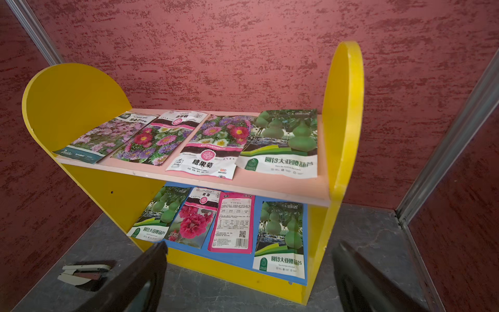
### How far is the seed bag at (279, 151) from where the picture was taken? [centimeters]
about 27.6 centimeters

### How far to the side of the end effector does the seed bag at (279, 151) lie? [centimeters]
right 5.1 centimeters

